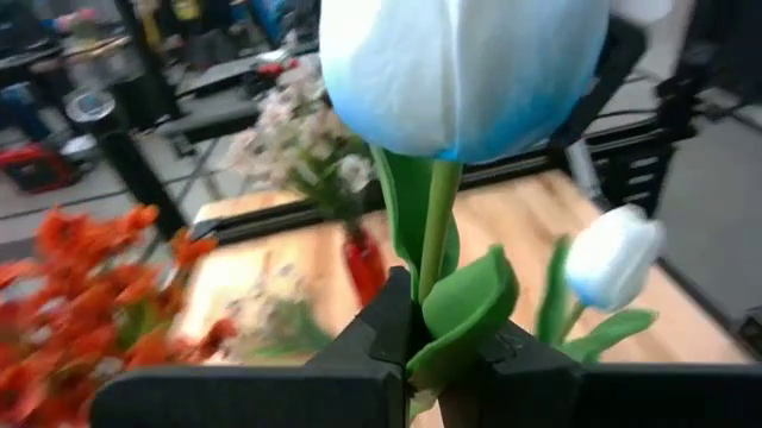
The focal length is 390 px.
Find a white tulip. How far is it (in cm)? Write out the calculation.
Pixel: (614, 249)
Opposite edges: (589, 306), (634, 207)
Apparent size = √((634 - 589)² + (306 - 207)²) = 109 px
Actual size ≈ 4.5 cm
Depth = focal length · actual size / apparent size = 390 · 4.5 / 109 = 16.1 cm
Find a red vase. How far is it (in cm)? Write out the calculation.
Pixel: (363, 260)
Opposite edges: (350, 273), (381, 261)
Apparent size = √((381 - 350)² + (273 - 261)²) = 33 px
Actual size ≈ 4.4 cm
Depth = focal length · actual size / apparent size = 390 · 4.4 / 33 = 52.0 cm
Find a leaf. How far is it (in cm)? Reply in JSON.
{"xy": [551, 314], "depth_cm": 19.6}
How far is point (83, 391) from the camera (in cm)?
20.7
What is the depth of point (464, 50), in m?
0.06
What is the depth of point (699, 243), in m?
1.61
